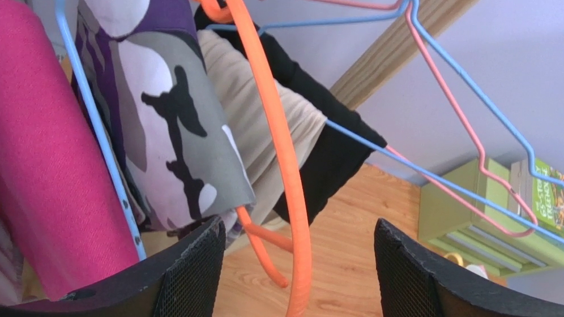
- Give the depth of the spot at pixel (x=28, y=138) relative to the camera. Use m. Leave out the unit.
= 0.249
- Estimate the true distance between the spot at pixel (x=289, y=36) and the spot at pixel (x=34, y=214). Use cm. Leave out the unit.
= 46.9
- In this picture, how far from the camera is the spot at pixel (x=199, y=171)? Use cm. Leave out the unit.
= 24.5
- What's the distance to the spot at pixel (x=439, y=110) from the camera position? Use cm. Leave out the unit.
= 70.5
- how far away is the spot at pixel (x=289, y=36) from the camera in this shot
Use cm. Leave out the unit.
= 61.6
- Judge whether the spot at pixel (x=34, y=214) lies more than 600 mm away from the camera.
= no
